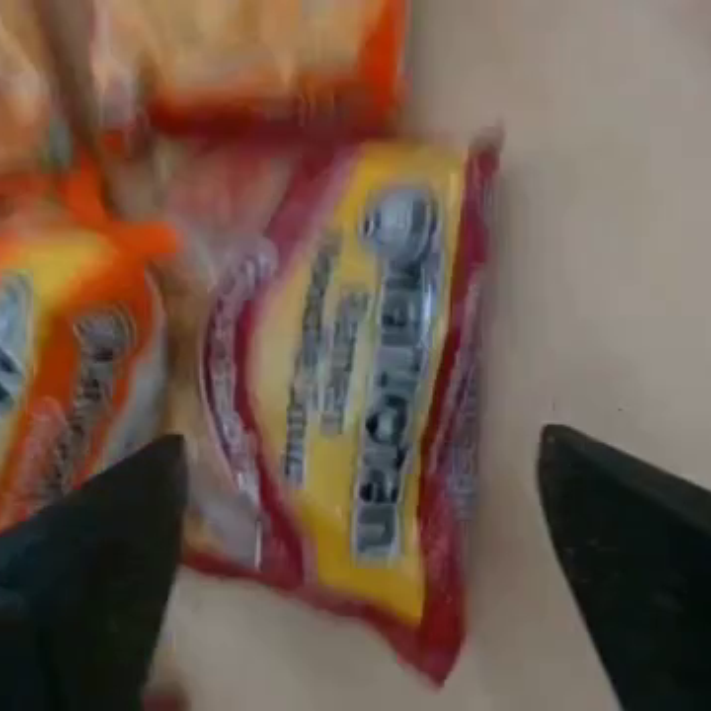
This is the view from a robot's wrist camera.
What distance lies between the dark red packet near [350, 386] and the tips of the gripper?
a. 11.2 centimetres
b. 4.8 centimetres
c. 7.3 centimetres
b
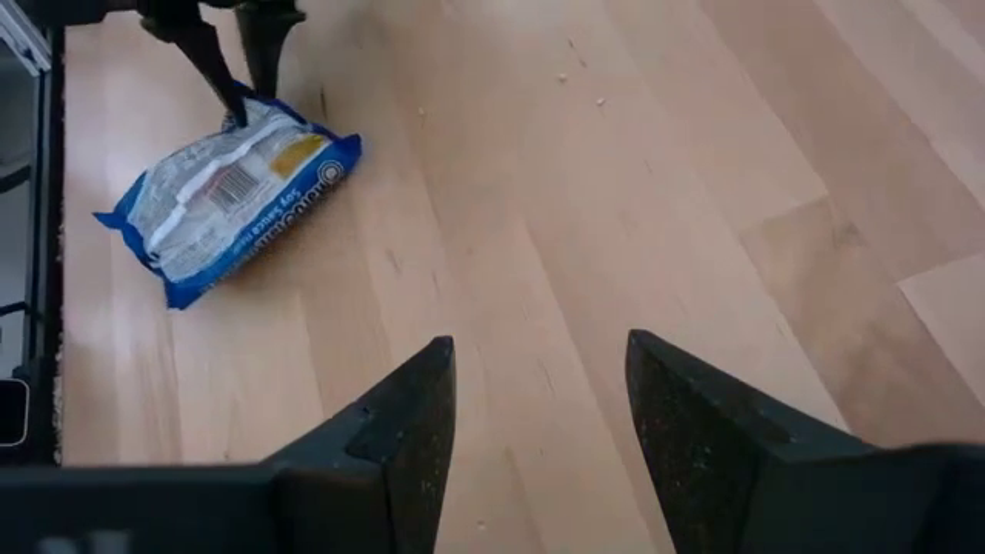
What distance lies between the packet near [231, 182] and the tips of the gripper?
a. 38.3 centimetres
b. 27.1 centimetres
b
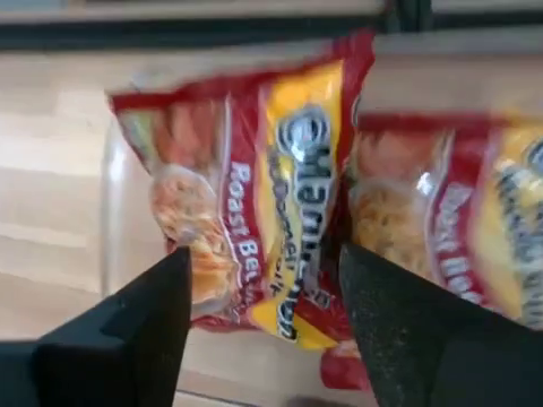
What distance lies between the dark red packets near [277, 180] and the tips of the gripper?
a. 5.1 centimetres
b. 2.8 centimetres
a
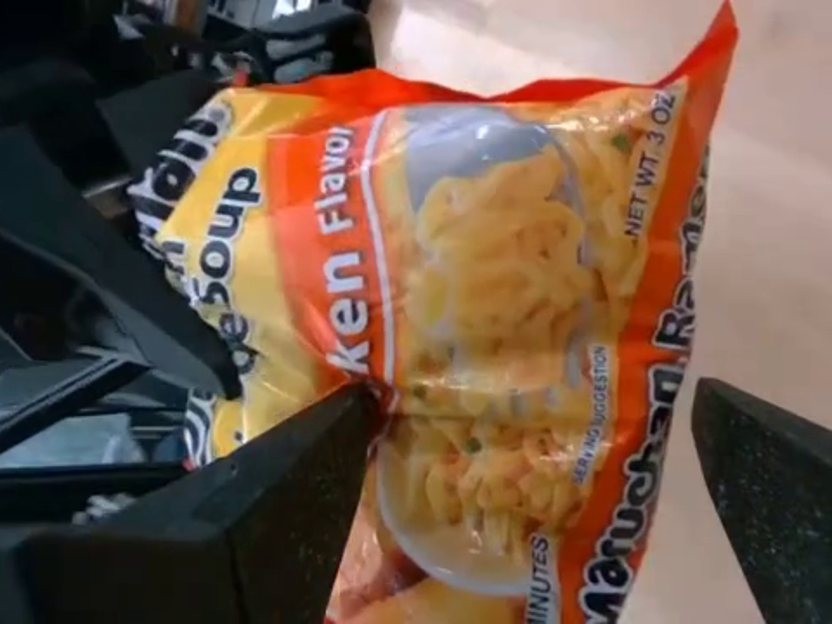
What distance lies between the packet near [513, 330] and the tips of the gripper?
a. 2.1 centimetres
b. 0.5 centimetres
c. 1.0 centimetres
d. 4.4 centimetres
a
